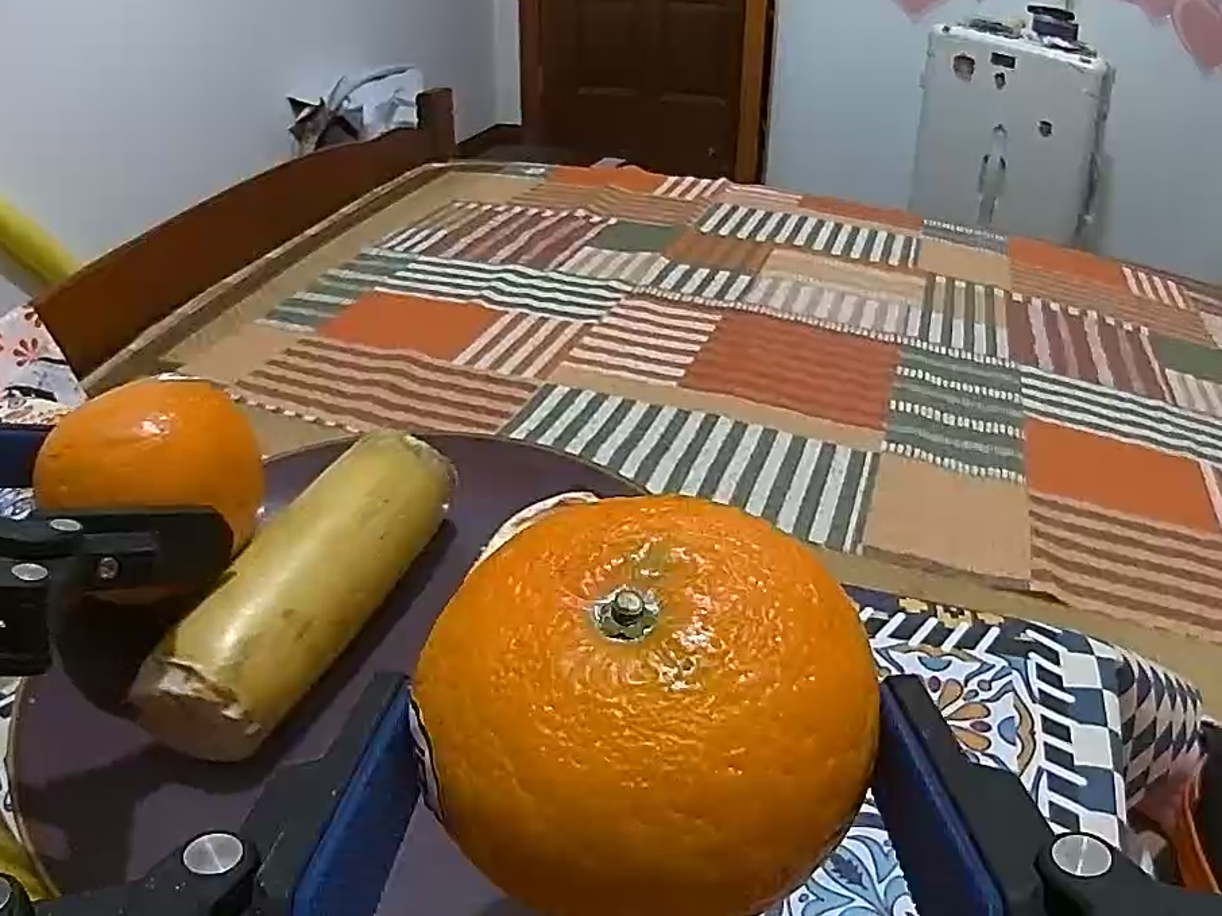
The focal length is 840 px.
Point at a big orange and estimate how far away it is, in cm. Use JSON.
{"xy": [645, 690], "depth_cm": 9.1}
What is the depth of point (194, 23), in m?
1.348
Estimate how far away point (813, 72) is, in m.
1.805
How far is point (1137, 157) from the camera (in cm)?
160.2
